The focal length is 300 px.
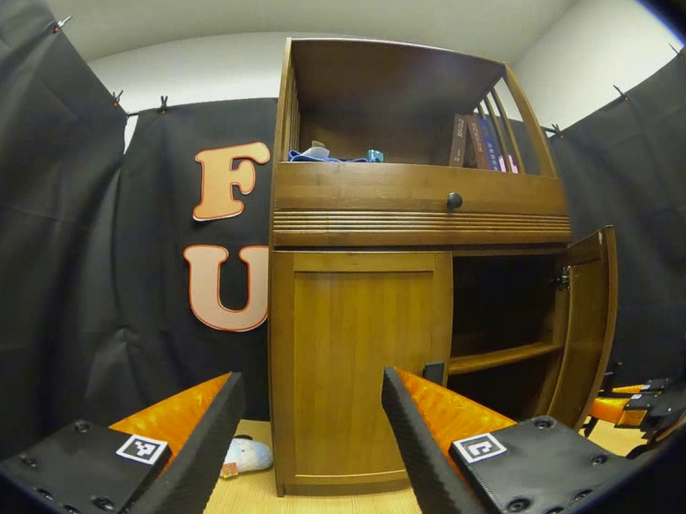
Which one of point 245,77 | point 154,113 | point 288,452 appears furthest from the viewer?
point 245,77

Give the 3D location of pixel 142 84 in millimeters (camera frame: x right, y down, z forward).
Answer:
(-1504, -1499, 1496)

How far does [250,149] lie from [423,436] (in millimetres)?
1054

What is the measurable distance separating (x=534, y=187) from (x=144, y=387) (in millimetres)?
1260

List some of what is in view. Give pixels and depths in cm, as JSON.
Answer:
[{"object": "dark handle", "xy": [432, 371], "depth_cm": 41.0}, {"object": "shoe cabinet", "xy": [415, 209], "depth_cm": 44.0}, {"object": "inner shelf", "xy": [504, 356], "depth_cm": 45.6}]

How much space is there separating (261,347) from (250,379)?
0.492ft

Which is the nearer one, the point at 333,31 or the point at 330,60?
the point at 330,60

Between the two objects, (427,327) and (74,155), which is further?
(74,155)

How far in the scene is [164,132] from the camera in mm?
926

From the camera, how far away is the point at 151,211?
87.1 cm

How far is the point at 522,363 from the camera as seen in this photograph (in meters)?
0.573

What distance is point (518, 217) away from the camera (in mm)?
451

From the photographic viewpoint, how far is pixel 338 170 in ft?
1.452

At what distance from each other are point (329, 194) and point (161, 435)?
407 mm

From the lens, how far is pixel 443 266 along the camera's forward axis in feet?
1.436

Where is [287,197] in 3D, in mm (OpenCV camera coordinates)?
(-83, -102, 430)

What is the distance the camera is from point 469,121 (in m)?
0.691

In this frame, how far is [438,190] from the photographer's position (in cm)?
44.8
